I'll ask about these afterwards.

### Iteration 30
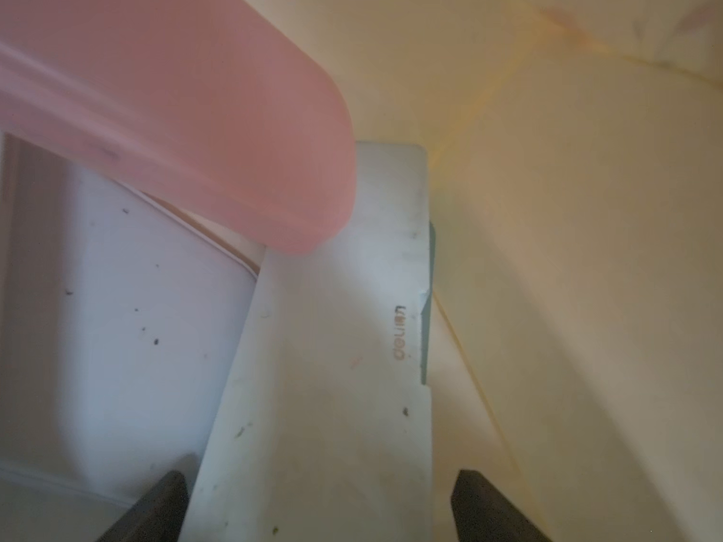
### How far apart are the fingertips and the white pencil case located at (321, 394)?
It measures 0.02 metres.


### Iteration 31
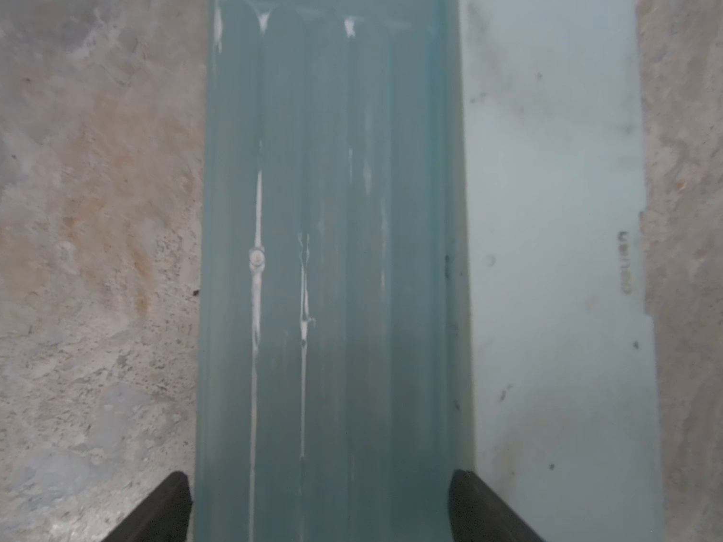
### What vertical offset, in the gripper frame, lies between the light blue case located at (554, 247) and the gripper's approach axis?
Looks like 0.05 metres up.

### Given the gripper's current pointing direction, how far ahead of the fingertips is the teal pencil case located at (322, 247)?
0.04 metres along the approach axis.

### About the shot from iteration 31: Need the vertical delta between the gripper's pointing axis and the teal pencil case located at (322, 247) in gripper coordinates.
Just 0.05 metres up.

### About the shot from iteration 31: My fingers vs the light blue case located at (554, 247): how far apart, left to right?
Estimate: 0.08 metres right.

